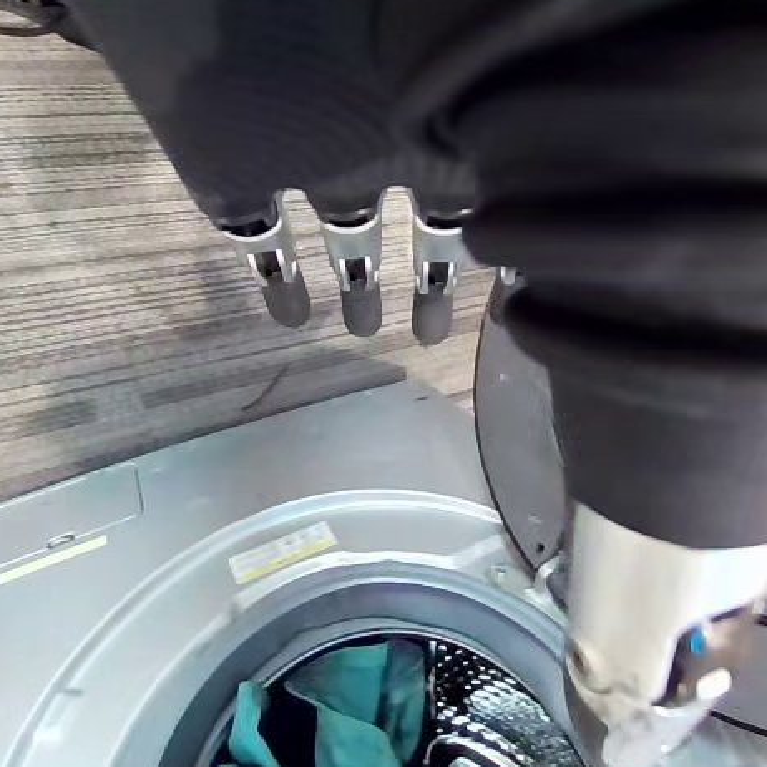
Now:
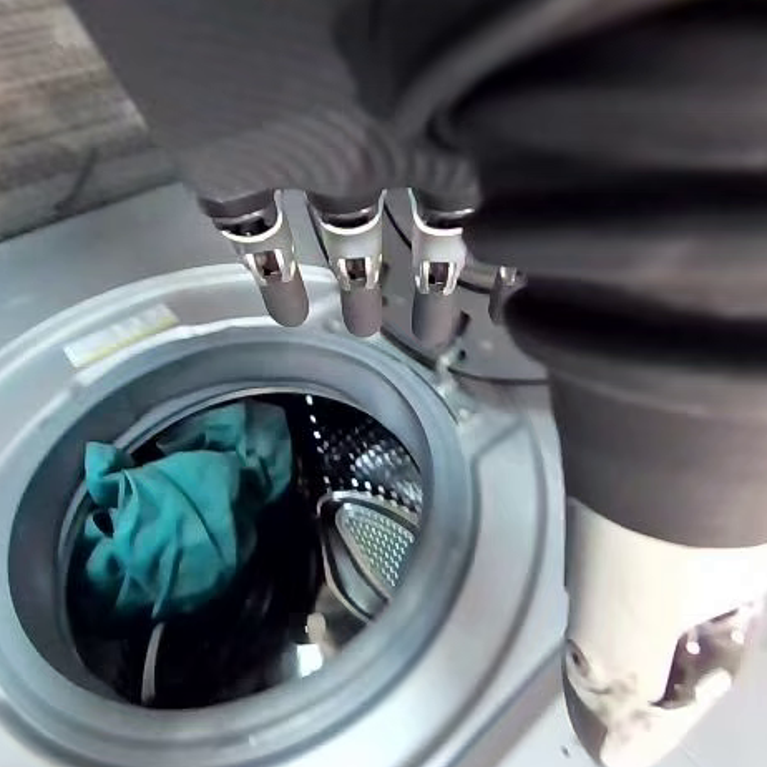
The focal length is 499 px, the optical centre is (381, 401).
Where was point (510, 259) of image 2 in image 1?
on the gripper
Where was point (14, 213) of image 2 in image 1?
[207, 411]
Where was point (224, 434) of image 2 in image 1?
[364, 677]
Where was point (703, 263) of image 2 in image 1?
on the gripper
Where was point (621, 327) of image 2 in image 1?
on the gripper
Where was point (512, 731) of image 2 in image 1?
out of view
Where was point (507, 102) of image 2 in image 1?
on the gripper
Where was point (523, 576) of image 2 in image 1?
out of view
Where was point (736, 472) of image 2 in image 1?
on the gripper
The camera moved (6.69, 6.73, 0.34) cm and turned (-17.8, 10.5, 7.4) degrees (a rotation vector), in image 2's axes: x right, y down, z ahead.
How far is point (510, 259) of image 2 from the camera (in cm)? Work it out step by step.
Same point in image 1: it moves with the camera, so can't triangulate
Depth ≈ 5.9 cm
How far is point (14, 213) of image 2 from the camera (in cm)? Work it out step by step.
Same point in image 1: (207, 411)
Lens distortion: small
Without the rotation = (207, 411) rotated by (17.8, -10.5, -7.4) degrees = (79, 278)
Shift in x = 79 - 14 = 65 px
Pixels from centre = 79 - 381 = -302 px
Depth = (focal length × move right - pixels from centre × move ahead) / shift = (499 × 6.69 - (-302) × 0.34) / 65 = (3338.31 - (-102.68)) / 65 = 3440.99 / 65 = 52.9 cm
